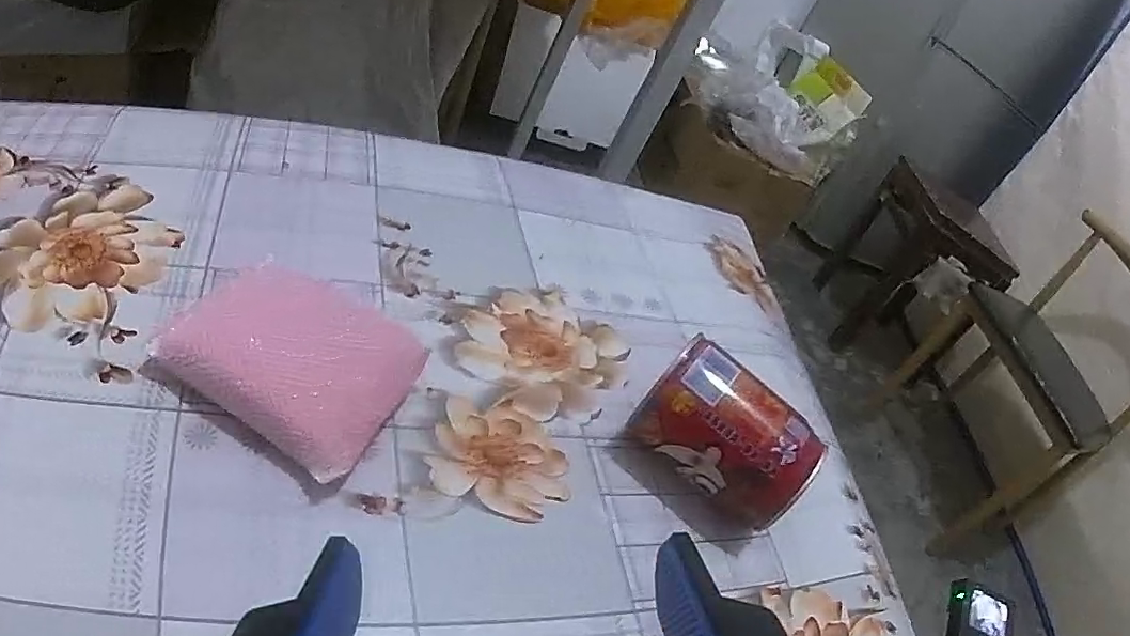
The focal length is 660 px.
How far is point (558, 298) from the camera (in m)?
0.407
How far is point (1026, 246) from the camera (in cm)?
133.5
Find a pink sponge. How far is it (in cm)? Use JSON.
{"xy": [284, 352], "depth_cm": 26.9}
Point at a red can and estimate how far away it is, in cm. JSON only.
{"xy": [730, 434], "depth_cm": 30.0}
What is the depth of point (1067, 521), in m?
1.113
